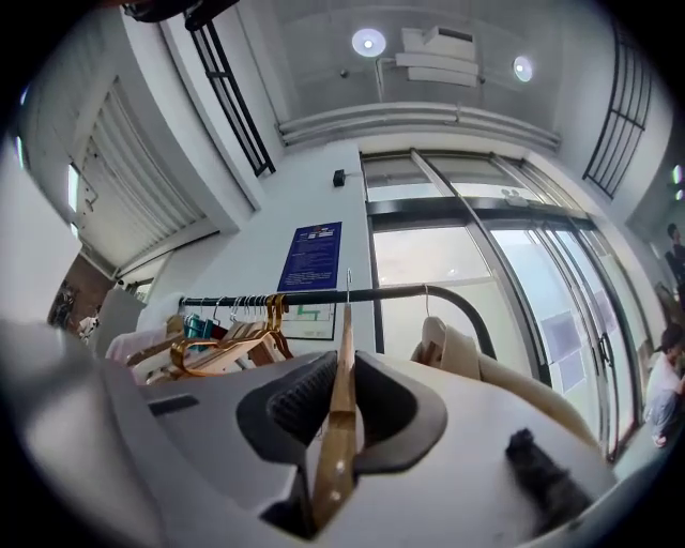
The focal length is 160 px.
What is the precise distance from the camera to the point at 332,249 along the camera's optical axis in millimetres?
834

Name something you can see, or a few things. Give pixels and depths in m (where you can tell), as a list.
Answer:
- rail [411, 291]: 0.317 m
- hanger [340, 427]

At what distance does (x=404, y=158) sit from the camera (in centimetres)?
250.9

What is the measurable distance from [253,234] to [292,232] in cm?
38.9

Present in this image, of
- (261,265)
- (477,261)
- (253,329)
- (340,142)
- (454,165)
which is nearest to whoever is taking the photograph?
(253,329)

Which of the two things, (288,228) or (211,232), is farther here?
(211,232)

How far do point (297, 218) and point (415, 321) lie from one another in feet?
3.398

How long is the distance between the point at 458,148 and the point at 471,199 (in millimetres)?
2067

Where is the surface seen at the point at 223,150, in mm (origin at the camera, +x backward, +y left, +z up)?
(-922, 969, 976)

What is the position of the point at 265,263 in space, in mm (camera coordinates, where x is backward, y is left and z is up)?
(-896, 463, 52)

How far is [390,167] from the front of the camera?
7.821 ft

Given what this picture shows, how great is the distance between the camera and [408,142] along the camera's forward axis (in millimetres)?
2296

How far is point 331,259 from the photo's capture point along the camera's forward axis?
0.796 metres

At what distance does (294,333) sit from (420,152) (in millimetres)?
3359

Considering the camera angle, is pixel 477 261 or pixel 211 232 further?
pixel 211 232

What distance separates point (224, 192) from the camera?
1.062 m

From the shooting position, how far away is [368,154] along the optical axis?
2.537 m

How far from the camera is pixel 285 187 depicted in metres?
1.528
